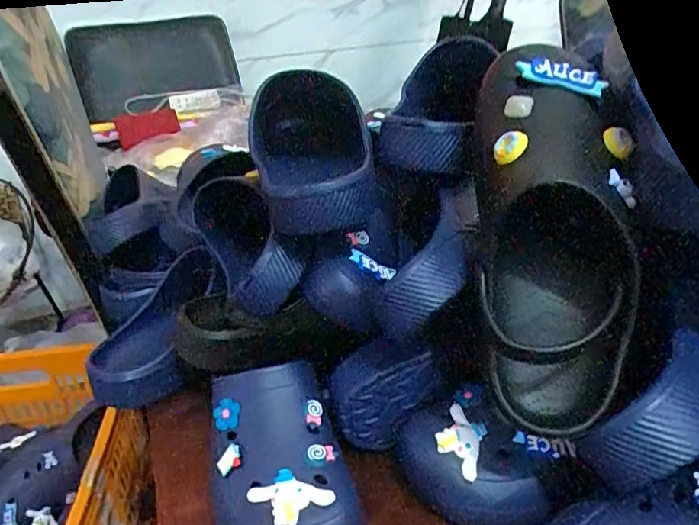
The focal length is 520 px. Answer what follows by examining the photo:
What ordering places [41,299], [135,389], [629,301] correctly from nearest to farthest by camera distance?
[629,301] < [135,389] < [41,299]

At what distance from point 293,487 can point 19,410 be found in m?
0.917

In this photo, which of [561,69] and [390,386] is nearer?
[561,69]

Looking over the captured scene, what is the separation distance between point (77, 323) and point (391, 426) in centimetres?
155.3

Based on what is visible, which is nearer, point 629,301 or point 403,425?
point 629,301

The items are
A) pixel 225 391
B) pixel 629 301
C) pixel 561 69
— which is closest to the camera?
pixel 629 301

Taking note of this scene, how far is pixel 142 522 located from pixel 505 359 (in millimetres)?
875

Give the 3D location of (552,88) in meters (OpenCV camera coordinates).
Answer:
(0.152, -0.131, 0.389)

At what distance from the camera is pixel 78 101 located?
67.2cm

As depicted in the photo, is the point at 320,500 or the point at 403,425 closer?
the point at 320,500

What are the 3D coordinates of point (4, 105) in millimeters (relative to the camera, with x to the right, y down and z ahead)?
(-374, -170, 562)

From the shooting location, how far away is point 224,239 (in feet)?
2.259

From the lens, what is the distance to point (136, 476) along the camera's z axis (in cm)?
92.7

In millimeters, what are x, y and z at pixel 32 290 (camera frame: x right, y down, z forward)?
(-985, 87, 1611)

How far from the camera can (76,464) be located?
2.903ft

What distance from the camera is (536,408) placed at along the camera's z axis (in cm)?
36.1

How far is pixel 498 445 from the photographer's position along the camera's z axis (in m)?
0.410

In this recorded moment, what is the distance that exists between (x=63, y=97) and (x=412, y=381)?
577 mm

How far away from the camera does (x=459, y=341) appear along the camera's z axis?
44.8 centimetres

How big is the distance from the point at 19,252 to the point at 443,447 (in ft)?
4.824

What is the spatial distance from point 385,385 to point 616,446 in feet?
0.591

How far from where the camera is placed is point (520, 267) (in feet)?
1.200

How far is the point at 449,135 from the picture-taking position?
448mm
